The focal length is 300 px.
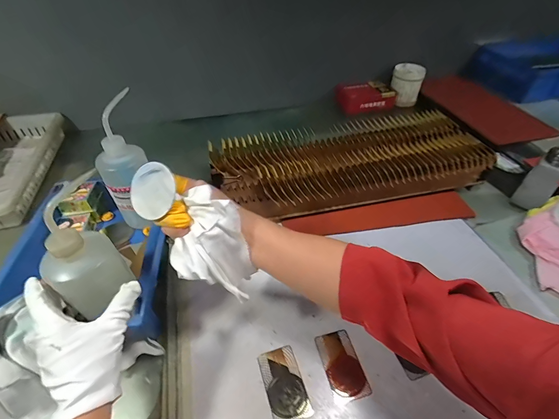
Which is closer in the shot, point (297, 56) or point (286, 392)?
point (286, 392)

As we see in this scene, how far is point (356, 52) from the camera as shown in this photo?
0.78 metres

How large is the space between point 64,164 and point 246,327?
0.70 meters

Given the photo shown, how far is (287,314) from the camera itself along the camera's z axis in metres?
0.45

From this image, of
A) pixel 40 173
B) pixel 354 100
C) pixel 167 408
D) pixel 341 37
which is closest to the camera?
pixel 167 408

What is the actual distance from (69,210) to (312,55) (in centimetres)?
77.5

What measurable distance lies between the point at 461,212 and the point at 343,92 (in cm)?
50.5

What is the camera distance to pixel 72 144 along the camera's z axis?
0.84m

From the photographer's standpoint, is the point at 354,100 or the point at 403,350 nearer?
the point at 403,350

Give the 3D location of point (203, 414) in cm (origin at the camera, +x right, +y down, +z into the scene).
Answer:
(-9.2, 25.0, 36.2)

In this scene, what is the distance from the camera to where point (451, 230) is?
56.6cm

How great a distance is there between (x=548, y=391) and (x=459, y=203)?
507mm

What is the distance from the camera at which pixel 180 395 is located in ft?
1.24

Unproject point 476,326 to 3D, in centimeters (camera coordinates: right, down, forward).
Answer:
(15.6, 9.2, 23.5)

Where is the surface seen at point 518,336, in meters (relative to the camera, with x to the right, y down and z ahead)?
(0.175, 0.093, 0.218)

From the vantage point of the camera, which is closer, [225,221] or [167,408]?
[225,221]

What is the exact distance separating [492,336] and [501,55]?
98.0 centimetres

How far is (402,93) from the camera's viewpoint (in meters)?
0.96

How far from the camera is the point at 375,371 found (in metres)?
0.40

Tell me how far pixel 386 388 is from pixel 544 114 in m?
0.90

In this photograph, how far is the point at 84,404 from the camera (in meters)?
0.27

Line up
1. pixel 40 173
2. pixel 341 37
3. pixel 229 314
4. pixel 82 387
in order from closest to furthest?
pixel 82 387
pixel 229 314
pixel 40 173
pixel 341 37

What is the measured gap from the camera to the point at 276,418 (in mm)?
357
